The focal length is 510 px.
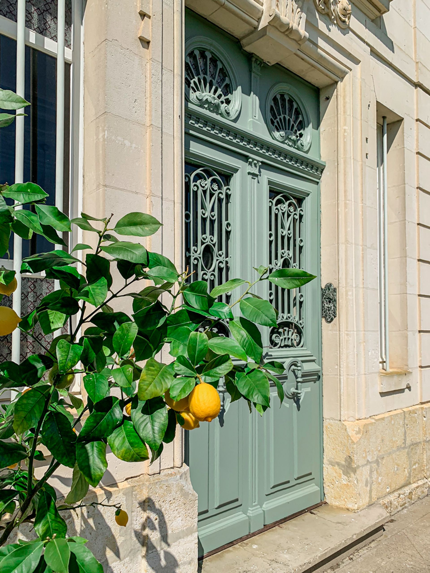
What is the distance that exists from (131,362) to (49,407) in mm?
337

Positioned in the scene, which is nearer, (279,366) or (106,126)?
(279,366)

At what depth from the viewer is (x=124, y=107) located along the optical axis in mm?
2969

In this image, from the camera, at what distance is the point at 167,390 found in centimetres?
121

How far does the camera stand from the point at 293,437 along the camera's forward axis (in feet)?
14.4

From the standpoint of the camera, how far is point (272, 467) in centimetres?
415

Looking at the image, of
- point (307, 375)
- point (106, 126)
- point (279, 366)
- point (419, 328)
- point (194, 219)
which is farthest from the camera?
point (419, 328)

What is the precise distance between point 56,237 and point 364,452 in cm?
401

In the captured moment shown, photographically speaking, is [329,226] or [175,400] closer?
[175,400]

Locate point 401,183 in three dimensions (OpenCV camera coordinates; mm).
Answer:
(1999, -1108, 5508)

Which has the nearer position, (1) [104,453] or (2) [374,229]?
(1) [104,453]

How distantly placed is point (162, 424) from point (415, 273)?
498 centimetres

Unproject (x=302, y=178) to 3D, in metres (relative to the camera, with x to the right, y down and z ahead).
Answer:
(0.80, -0.99, 4.68)

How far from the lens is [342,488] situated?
14.7ft

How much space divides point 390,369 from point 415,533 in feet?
5.33

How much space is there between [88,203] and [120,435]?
1.98 meters

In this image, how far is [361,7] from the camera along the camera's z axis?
492 cm

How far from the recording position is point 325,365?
15.5 feet

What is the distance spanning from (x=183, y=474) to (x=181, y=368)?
6.87 feet

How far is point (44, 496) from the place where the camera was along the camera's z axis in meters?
1.36

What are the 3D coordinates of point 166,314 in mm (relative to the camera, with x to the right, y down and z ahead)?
(-125, 73, 1318)

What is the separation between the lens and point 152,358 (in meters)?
1.22

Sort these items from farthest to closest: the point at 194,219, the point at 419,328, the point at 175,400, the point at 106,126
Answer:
the point at 419,328 > the point at 194,219 > the point at 106,126 > the point at 175,400
